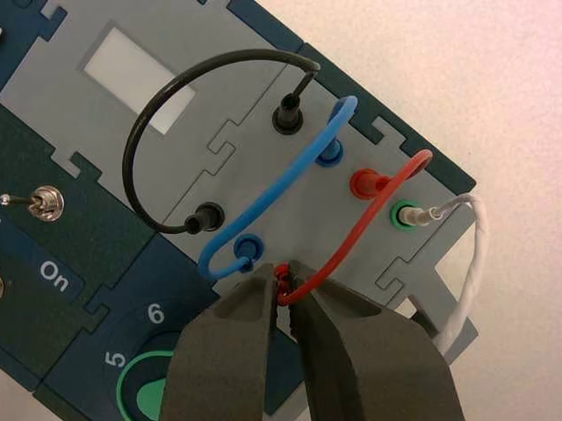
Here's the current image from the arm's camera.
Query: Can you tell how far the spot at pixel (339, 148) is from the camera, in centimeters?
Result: ~16.5 cm
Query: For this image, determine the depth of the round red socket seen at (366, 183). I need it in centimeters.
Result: ~16.4 cm
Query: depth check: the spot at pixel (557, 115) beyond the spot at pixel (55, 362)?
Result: yep
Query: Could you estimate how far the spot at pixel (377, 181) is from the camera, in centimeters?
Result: ~16.2 cm
